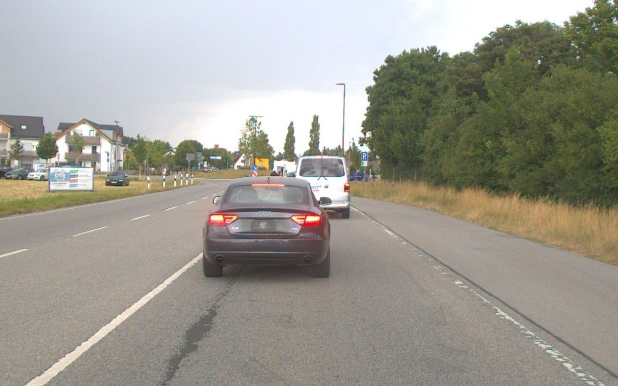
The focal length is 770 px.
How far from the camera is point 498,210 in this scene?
1051 inches

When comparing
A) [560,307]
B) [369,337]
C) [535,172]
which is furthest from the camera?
[535,172]

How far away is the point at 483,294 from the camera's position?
9.69 meters

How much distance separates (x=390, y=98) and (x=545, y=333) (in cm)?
7109

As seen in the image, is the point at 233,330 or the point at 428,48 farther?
the point at 428,48

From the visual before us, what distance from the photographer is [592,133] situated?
28585 mm

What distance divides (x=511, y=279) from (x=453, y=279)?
3.06 feet

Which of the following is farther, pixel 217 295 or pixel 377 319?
pixel 217 295

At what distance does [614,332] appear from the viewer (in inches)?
298

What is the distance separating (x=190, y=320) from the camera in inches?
312

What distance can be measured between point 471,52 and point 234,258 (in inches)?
2361

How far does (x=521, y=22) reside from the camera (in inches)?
2447

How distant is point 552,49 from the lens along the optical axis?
5757cm

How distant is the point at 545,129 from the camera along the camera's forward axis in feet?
114

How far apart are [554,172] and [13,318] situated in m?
28.2

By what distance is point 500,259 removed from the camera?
14.2m

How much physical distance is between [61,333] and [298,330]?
7.28ft

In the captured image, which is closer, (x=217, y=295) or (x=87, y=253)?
(x=217, y=295)

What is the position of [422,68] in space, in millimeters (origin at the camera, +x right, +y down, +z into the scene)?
(11764, -12261, 79141)

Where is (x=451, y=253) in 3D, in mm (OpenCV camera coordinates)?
(2748, 1110, 14798)

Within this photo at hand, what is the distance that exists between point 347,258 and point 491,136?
90.9ft

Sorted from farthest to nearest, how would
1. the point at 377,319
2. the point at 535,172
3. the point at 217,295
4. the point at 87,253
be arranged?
the point at 535,172 > the point at 87,253 > the point at 217,295 > the point at 377,319

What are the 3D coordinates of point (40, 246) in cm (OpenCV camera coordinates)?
(-539, 102, 1556)
